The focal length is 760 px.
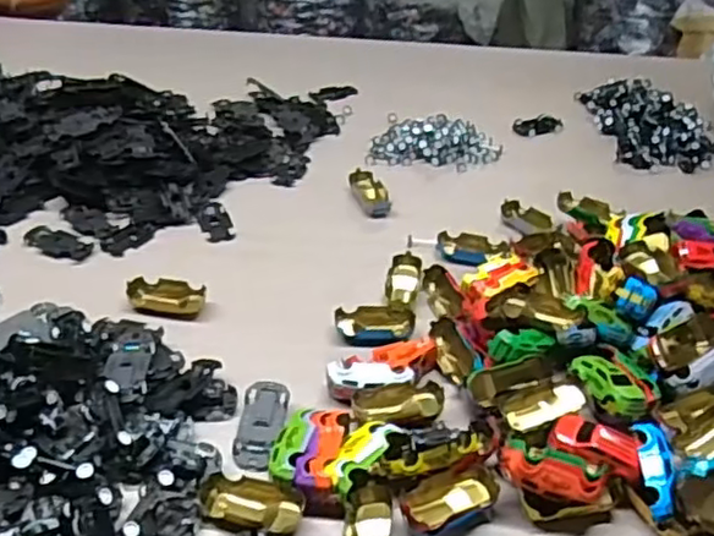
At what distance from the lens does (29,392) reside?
500 millimetres

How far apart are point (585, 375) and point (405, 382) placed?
0.433ft

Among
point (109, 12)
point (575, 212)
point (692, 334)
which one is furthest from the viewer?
point (109, 12)

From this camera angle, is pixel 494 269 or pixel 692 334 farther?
pixel 494 269

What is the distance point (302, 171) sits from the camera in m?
0.816

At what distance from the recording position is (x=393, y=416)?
528mm

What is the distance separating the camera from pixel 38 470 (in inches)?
17.96

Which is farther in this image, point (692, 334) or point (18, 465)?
point (692, 334)

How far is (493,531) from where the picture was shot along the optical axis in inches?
18.81

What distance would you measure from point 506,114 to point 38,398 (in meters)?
0.653

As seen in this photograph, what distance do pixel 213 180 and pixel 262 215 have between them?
70 millimetres

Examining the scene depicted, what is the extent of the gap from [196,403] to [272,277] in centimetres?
17.2

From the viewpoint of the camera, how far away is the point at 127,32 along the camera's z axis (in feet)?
3.730

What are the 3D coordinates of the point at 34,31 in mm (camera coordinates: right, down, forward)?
(-468, -344, 1105)

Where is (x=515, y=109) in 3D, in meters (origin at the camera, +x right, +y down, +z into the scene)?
(0.199, -0.199, 0.955)

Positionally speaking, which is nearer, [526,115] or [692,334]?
[692,334]

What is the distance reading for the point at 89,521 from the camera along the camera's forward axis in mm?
424

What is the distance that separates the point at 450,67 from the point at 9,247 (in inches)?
24.23

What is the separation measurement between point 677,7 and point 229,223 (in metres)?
1.864

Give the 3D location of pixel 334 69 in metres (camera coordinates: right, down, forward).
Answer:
(-0.031, -0.269, 1.031)

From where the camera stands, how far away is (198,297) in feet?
2.062

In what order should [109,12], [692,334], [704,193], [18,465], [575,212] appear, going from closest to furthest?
[18,465] < [692,334] < [575,212] < [704,193] < [109,12]

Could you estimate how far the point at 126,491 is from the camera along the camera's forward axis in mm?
472
